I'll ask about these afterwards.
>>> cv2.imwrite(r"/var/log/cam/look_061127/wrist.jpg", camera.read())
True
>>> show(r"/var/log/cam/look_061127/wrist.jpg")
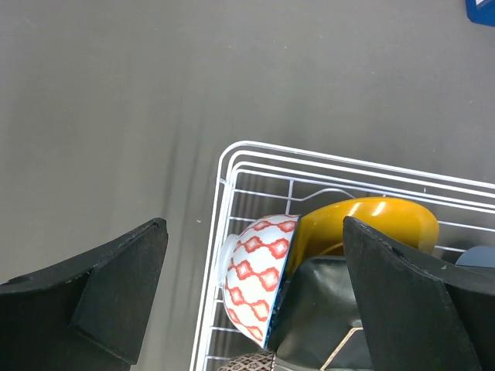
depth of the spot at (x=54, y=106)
12.7 in
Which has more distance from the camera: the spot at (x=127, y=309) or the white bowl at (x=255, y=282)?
the white bowl at (x=255, y=282)
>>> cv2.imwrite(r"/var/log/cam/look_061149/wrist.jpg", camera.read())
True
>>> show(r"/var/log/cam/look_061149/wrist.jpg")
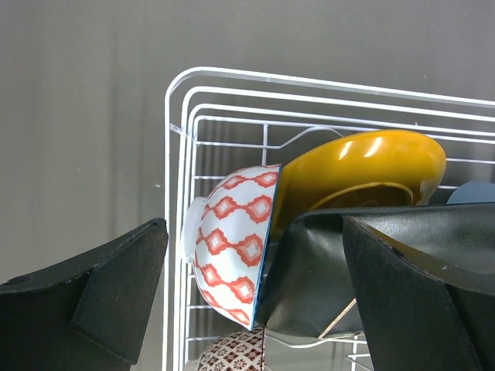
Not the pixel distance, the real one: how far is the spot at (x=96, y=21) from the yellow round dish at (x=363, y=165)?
9.7 in
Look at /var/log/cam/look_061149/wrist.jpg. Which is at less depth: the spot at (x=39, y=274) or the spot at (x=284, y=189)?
the spot at (x=39, y=274)
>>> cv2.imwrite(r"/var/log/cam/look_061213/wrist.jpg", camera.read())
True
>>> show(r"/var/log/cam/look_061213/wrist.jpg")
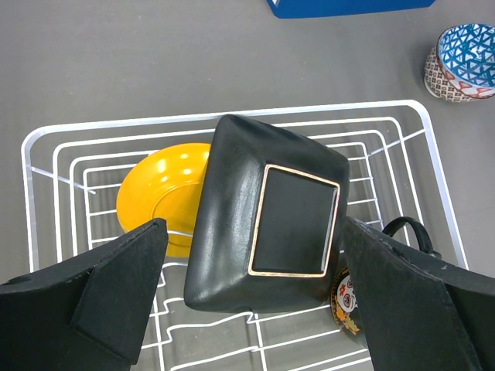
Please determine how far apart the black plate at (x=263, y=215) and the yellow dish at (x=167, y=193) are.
3.6 in
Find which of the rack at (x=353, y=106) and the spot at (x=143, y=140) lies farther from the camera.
the spot at (x=143, y=140)
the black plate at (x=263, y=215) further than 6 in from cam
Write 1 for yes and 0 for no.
1
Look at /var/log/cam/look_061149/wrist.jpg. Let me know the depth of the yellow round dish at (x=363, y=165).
7.4 in
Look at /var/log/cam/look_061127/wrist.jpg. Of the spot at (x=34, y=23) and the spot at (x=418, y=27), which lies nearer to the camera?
the spot at (x=34, y=23)
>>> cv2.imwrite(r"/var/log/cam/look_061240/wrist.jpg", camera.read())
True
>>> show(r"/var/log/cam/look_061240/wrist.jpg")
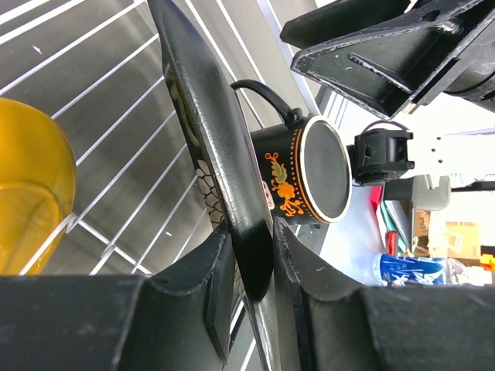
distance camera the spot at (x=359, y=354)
1.2 in
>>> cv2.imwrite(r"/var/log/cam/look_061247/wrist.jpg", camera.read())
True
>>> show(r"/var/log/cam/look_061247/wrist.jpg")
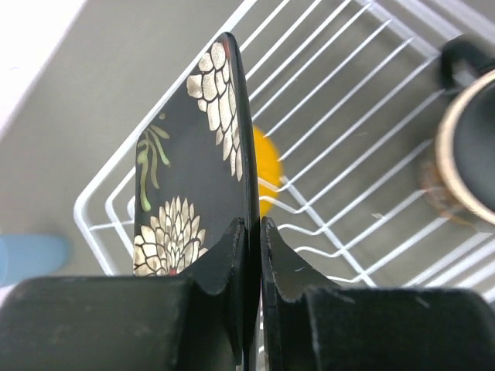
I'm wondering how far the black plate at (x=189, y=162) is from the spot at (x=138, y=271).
4.9 in
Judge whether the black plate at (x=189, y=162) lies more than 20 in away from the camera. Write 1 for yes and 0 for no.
0
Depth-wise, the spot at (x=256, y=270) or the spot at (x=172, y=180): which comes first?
the spot at (x=256, y=270)
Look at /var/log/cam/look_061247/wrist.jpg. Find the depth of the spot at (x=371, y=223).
12.6 in
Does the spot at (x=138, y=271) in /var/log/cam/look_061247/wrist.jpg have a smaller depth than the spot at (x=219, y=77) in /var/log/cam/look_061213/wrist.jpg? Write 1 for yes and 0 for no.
1
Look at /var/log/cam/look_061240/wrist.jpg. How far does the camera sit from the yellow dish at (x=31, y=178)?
5.6 in
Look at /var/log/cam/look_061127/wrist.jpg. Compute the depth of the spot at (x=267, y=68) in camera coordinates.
13.8 in
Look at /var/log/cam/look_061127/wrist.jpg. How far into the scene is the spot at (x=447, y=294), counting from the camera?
2.7 in
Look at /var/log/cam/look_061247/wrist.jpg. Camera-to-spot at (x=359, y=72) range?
13.1 in
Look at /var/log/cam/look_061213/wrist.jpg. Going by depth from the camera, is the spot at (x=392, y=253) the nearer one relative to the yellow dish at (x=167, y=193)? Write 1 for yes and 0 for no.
1
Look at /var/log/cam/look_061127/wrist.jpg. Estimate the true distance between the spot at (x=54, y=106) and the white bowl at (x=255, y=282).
11.3 in
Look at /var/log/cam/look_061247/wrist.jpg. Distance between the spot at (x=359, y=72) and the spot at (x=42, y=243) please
20.1 in
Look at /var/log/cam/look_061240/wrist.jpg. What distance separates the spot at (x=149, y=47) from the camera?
11.6 in
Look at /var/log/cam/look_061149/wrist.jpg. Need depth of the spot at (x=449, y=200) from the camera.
13.2 in
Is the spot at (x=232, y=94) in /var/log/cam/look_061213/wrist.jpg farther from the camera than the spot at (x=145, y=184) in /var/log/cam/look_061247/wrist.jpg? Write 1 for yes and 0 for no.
1
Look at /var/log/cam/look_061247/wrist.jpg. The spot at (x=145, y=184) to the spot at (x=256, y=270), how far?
8.1 in
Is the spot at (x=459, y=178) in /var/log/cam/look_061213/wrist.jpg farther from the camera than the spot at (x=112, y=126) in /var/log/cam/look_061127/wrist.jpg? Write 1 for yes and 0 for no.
1
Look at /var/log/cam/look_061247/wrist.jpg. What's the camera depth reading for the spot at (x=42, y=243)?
18.4 in
